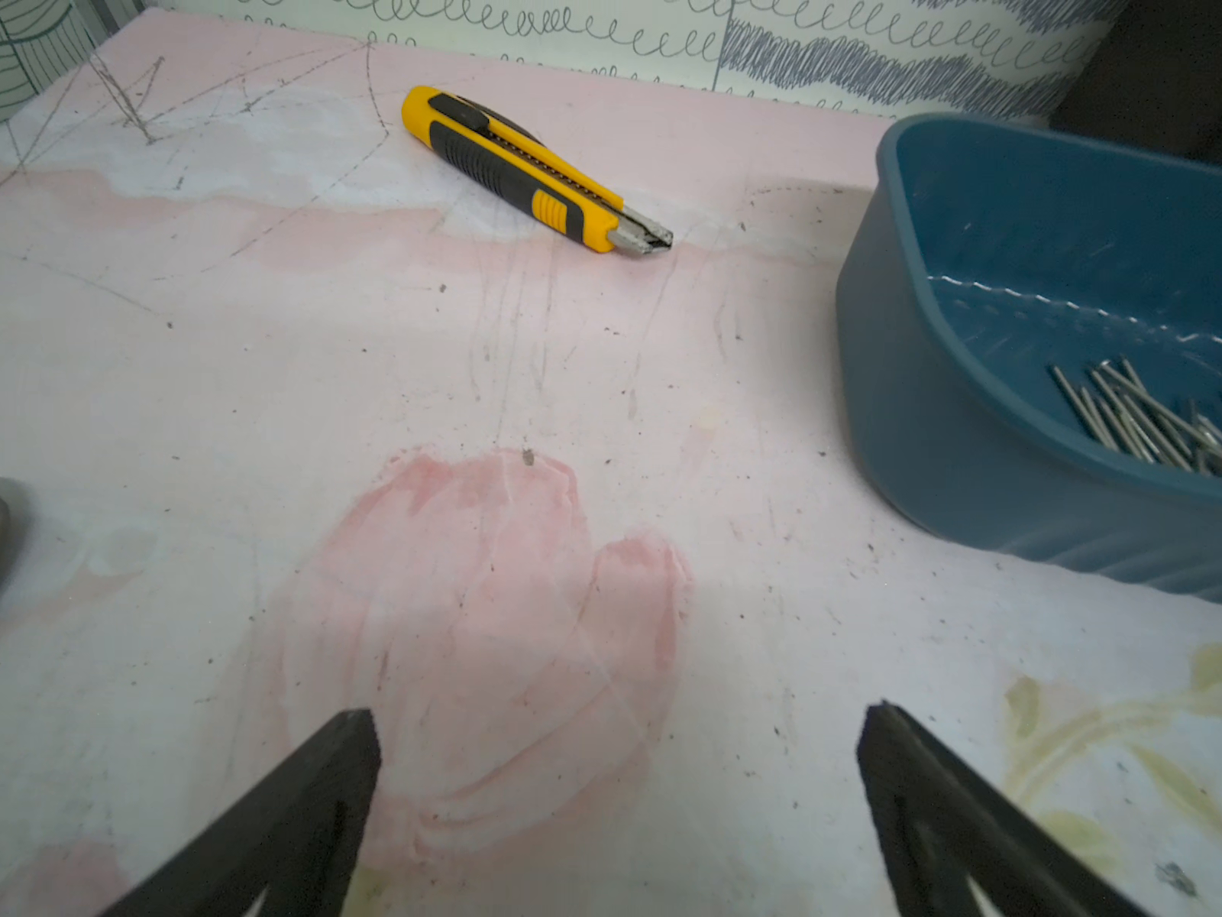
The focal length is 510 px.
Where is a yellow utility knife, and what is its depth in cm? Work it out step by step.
Position in the image: (530, 170)
Endpoints: (515, 207), (551, 153)
Apparent size = √((551 - 515)² + (207 - 153)²) = 65 px
Real size ≈ 3.0 cm
Distance = focal length × real size / apparent size = 510 × 3.0 / 65 = 23.5 cm
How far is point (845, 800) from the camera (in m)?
0.133
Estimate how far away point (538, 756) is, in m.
0.130
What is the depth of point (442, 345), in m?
0.197
